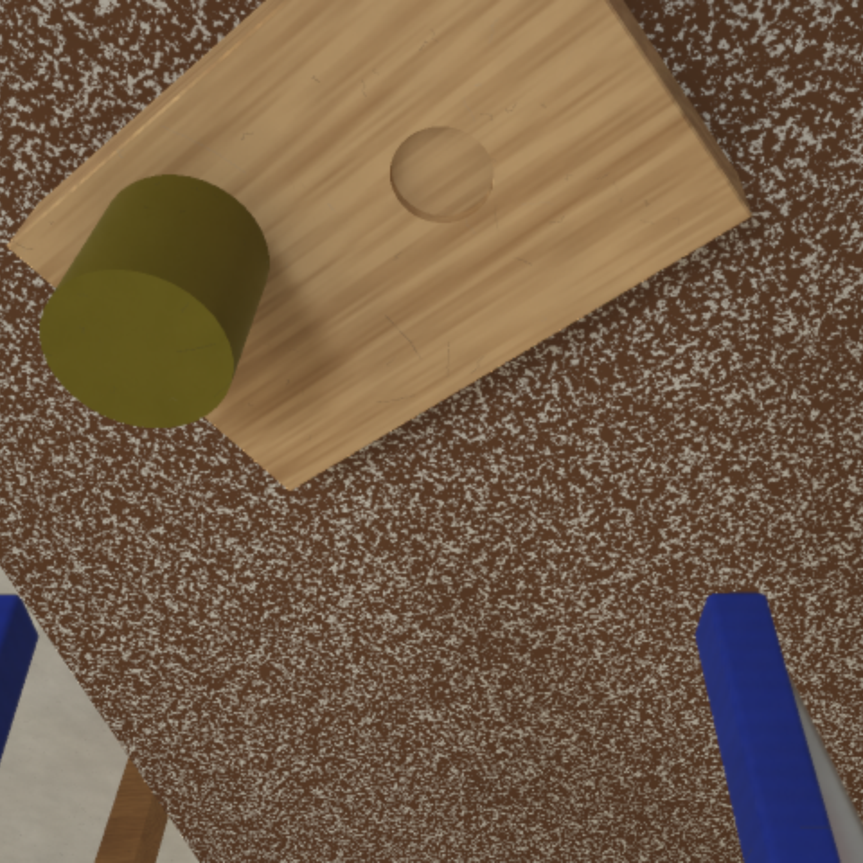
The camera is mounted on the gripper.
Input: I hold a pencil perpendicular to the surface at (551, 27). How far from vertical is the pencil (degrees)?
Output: 0°
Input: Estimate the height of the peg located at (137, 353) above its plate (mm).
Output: 35 mm
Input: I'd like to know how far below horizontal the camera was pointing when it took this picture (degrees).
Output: 50°
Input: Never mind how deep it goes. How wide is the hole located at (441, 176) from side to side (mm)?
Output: 19 mm
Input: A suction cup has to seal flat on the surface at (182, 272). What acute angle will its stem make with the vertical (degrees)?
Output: 90°
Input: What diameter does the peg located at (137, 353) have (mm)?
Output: 34 mm
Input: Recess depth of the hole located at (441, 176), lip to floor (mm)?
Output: 3 mm
